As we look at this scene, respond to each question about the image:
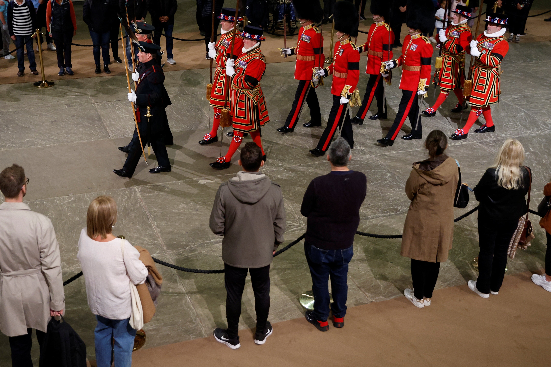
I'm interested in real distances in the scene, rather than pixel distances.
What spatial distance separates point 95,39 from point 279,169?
4422 millimetres

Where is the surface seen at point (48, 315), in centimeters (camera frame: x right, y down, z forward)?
(-135, 79, 355)

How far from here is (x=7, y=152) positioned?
700 cm

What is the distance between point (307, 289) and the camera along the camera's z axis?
16.1 feet

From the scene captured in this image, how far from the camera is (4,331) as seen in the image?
3.49 metres

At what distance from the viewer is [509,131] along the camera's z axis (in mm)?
8039

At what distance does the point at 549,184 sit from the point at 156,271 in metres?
3.07

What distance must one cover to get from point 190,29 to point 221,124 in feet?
21.5

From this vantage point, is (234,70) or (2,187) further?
(234,70)

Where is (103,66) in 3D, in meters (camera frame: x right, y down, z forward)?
(-2.91, -1.98, 10.09)

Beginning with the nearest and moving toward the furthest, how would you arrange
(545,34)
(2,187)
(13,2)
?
(2,187), (13,2), (545,34)

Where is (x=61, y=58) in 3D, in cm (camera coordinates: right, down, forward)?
(-339, -198, 943)

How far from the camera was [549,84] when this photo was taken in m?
9.72

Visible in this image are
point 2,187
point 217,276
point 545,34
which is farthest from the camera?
point 545,34

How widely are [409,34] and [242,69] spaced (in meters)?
2.33

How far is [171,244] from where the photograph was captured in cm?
542

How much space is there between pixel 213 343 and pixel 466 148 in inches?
183

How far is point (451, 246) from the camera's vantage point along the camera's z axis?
189 inches

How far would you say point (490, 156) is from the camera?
7.36 metres

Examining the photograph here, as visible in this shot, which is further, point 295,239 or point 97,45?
point 97,45

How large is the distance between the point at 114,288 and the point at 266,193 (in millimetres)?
1057

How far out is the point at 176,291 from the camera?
4830 millimetres

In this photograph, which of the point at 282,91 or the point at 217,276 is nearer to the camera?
the point at 217,276
